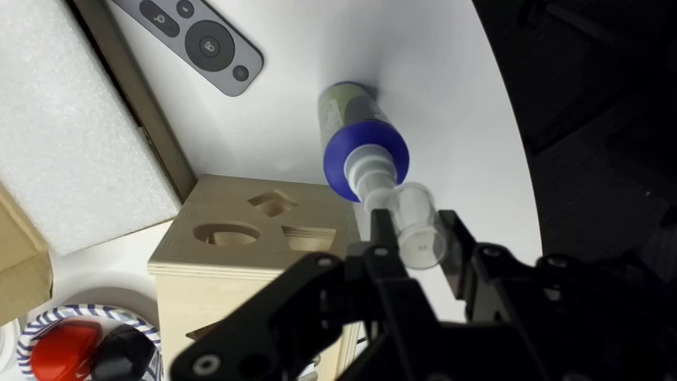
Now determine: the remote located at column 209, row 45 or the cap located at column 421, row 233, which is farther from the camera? the remote
